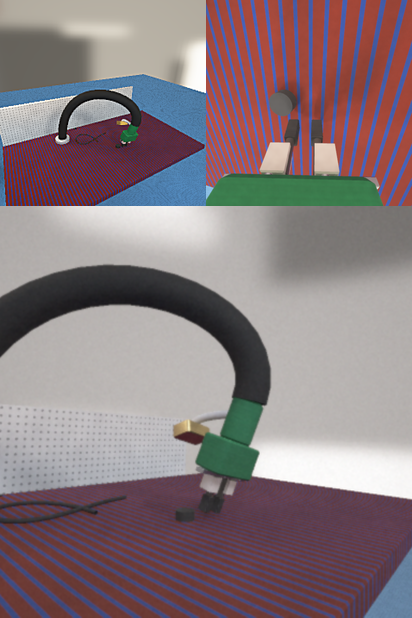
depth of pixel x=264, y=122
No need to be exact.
16 centimeters
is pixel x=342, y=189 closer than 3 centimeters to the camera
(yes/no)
No
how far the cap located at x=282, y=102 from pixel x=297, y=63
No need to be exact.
5 centimeters
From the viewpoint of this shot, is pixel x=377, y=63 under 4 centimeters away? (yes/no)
No
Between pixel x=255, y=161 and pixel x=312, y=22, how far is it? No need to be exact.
22 centimeters
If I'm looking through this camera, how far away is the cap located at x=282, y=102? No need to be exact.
12 centimeters
